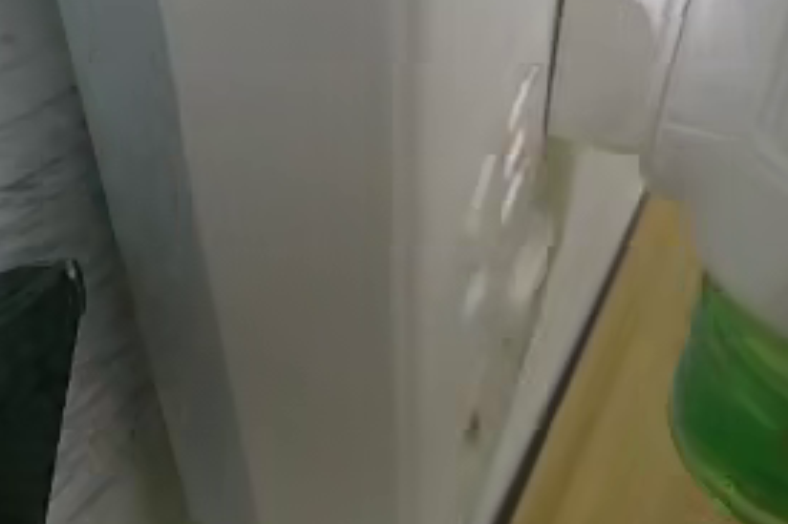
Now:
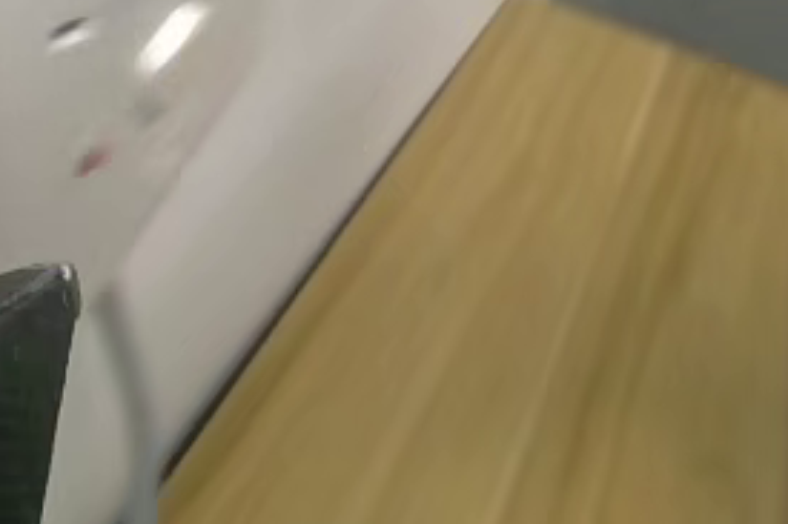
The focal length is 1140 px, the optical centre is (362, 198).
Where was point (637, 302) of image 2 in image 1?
out of view
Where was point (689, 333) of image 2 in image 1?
out of view
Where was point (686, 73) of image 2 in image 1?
out of view
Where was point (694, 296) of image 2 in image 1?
out of view
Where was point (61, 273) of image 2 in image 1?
on the gripper
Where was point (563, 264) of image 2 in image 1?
out of view
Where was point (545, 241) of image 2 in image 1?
out of view
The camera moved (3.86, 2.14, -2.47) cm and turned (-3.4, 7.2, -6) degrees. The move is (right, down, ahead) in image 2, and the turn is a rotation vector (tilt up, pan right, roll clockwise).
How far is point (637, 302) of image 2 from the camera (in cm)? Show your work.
Match in image 1: out of view, so can't triangulate
Estimated depth ≈ 44.2 cm
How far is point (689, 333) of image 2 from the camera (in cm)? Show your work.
Match in image 1: out of view, so can't triangulate
Estimated depth ≈ 43.4 cm
